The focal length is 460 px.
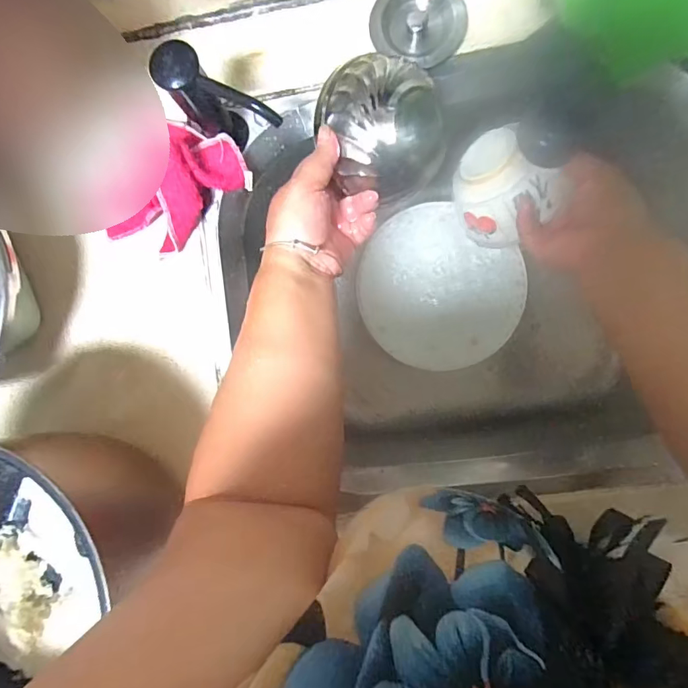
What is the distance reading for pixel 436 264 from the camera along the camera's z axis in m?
0.57

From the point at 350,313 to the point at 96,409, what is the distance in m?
0.31

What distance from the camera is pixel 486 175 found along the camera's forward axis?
1.341 ft

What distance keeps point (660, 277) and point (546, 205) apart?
126 mm

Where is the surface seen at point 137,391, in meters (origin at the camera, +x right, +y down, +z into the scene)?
(-0.203, 0.046, 0.454)

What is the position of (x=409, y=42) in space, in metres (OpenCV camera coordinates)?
(0.061, -0.282, 0.433)

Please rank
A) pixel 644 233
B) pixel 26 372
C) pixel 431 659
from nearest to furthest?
1. pixel 431 659
2. pixel 644 233
3. pixel 26 372

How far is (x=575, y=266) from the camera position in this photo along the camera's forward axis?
0.36 metres

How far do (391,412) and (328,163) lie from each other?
35.7 centimetres

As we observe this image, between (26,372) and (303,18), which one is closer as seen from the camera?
(303,18)

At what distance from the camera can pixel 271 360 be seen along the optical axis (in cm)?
32.6

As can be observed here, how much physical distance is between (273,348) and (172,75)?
220 millimetres

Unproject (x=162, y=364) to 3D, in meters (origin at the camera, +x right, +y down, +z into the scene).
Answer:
(-0.176, 0.020, 0.451)

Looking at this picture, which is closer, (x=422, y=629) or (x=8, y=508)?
(x=422, y=629)

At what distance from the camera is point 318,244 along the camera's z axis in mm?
360

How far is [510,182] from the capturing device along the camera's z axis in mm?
398

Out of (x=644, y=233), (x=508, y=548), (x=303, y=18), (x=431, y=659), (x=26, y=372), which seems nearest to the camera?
(x=431, y=659)

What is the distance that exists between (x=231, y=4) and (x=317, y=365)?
0.37 metres

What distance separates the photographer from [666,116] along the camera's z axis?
41.3 cm

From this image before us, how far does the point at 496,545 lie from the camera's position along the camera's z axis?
21.8 cm

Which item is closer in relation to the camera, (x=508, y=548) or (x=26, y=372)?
(x=508, y=548)

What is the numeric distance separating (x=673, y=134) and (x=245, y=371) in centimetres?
42.9

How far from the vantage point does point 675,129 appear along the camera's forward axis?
414 millimetres
